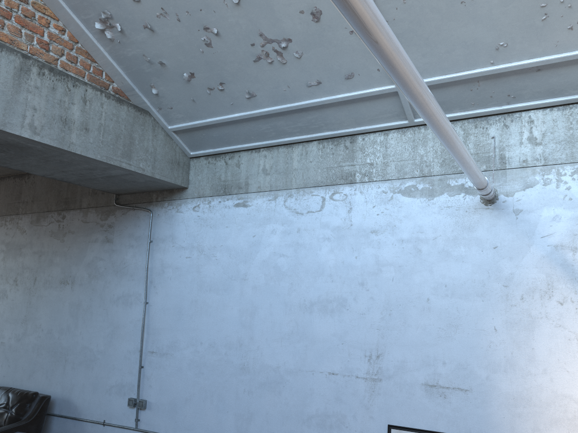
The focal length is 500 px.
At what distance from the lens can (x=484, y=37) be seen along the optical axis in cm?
360

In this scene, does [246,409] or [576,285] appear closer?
[576,285]

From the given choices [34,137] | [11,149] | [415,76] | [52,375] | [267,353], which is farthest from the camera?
[52,375]

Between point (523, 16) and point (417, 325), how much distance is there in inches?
96.7

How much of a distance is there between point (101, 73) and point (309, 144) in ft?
6.86

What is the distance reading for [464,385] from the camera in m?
3.93

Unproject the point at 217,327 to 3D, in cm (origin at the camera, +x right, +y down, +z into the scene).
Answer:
(-73, 114, 514)

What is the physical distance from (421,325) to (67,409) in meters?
4.41

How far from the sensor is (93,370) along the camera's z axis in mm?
5889

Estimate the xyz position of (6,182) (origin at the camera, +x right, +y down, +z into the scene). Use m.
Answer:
(-4.13, -0.50, 7.32)

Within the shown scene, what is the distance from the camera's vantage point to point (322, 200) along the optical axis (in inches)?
188

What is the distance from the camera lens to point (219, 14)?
13.0 feet

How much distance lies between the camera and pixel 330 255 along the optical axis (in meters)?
4.66

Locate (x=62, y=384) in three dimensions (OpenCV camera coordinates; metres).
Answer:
(-2.76, 2.05, 6.10)

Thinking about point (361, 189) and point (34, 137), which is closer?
point (34, 137)

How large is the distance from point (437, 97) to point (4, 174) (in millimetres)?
6204

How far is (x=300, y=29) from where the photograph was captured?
12.8ft

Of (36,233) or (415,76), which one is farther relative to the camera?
(36,233)

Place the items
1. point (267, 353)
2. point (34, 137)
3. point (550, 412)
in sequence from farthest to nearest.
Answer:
point (267, 353)
point (34, 137)
point (550, 412)

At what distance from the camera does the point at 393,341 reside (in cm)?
426

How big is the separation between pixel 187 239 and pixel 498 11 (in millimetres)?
3692

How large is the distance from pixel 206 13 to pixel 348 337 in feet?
9.79

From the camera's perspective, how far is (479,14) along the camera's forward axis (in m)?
3.46
